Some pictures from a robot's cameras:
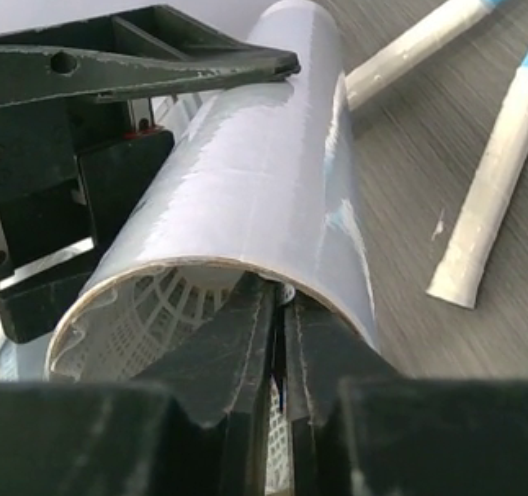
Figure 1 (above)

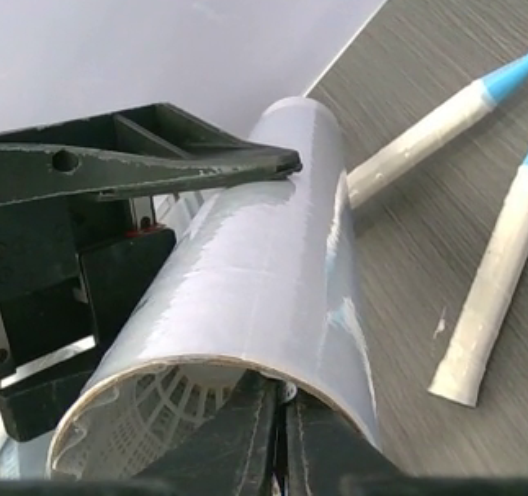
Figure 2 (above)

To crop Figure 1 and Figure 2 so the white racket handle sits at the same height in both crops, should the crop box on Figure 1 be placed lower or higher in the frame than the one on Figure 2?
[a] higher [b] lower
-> a
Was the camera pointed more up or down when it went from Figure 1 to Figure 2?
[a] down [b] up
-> b
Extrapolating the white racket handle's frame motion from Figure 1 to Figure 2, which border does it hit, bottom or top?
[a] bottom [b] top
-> a
